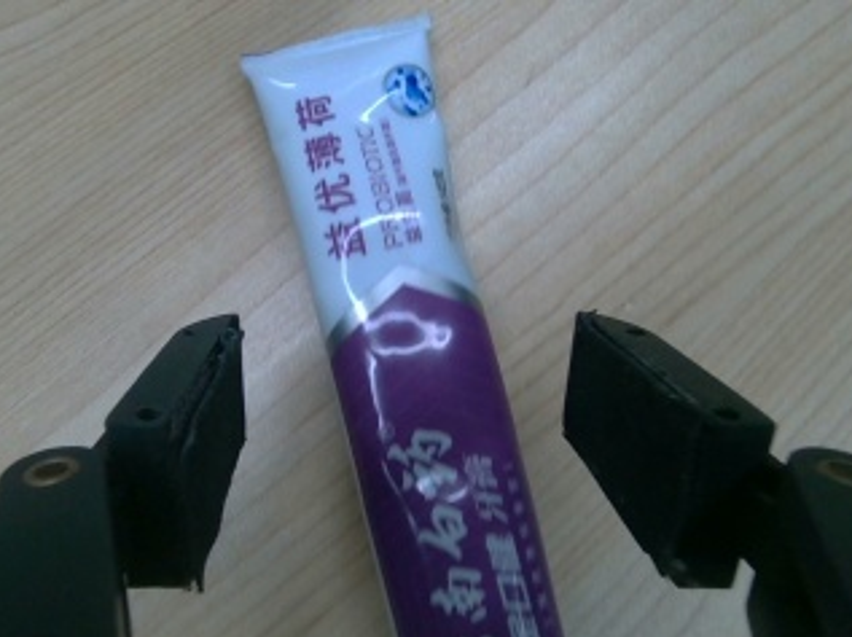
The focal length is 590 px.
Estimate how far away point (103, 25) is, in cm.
15.1
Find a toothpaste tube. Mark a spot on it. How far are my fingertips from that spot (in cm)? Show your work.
Where the fingertips would meet: at (394, 361), depth ≈ 11.4 cm
Toothpaste tube: at (342, 87), depth ≈ 13.1 cm
Forward = object depth - fingertip depth = 13.1 - 11.4 = 1.7 cm
Right of the fingertips ≈ -1.0 cm
Down from the fingertips ≈ -6.0 cm
Total distance = √(forward² + right² + down²) = √(1.7² + (-1.0)² + (-6.0)²) = 6.3 cm
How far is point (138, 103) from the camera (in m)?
0.148
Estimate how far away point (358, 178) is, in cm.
12.6
